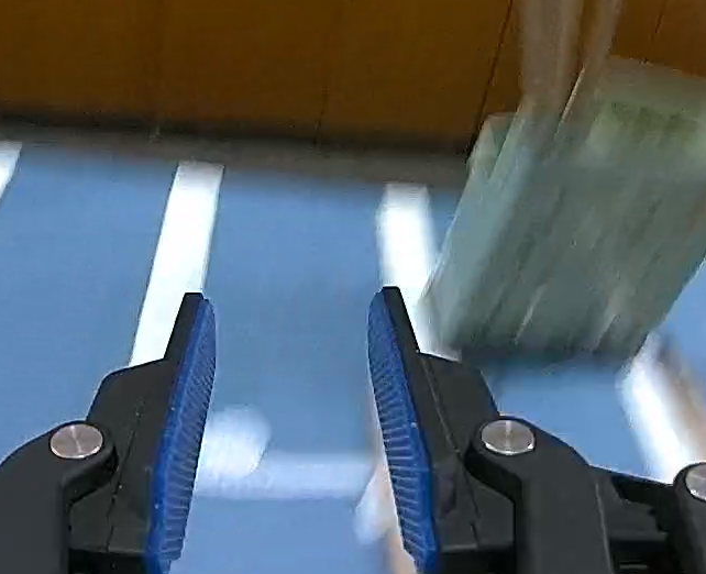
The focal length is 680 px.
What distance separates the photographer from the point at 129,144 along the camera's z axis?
4.785 feet

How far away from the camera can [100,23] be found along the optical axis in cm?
127.0

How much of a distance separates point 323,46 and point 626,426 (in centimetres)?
122.1

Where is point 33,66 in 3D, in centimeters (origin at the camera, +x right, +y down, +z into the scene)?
(-69.9, -46.1, 130.9)

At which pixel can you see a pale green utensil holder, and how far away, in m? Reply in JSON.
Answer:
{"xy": [592, 219], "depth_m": 0.288}

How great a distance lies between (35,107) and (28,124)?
0.227 feet

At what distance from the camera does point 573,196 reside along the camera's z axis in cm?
27.6

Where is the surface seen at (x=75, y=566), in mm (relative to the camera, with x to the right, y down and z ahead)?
(-29, 32, 67)

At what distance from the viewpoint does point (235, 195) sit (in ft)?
1.366

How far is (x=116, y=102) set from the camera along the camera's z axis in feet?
4.627

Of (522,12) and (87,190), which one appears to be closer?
(87,190)

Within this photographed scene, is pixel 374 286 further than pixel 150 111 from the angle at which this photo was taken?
No

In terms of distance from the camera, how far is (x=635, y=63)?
153.1cm

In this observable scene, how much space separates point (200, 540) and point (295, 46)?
128.1 cm

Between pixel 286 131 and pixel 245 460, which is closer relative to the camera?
pixel 245 460

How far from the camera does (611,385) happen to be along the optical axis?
362 millimetres

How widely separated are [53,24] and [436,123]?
0.908 metres

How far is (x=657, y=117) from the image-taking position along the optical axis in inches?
12.30
